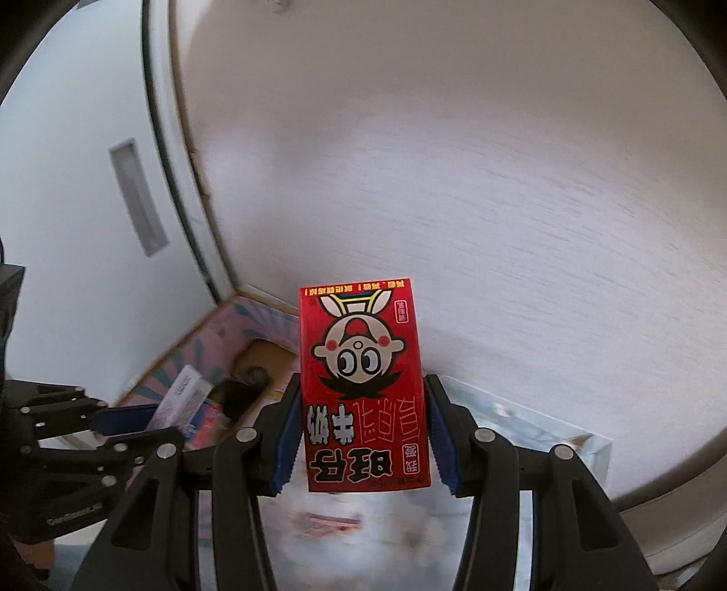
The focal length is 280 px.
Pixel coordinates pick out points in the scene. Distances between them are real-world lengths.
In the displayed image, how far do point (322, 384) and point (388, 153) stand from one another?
19.8 centimetres

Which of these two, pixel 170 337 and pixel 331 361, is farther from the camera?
pixel 170 337

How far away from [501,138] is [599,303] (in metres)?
0.153

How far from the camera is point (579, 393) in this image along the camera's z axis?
0.775 feet

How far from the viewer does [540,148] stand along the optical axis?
0.459 feet

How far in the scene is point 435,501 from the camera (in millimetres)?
240

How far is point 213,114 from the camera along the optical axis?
0.269 metres

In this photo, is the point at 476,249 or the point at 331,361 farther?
the point at 476,249

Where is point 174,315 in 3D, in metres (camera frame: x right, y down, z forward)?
(-0.390, 0.017, 0.477)

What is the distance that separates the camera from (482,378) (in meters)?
0.315

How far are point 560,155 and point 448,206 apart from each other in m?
0.103

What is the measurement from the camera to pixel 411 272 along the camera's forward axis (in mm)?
276

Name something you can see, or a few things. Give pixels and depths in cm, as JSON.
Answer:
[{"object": "red carton", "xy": [363, 387], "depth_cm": 9.7}]

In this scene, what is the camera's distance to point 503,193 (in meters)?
0.179

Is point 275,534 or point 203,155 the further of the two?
point 203,155

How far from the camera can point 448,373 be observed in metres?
0.344

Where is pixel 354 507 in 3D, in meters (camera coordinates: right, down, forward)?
(-0.011, 0.214, 0.244)

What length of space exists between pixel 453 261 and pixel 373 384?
0.583ft
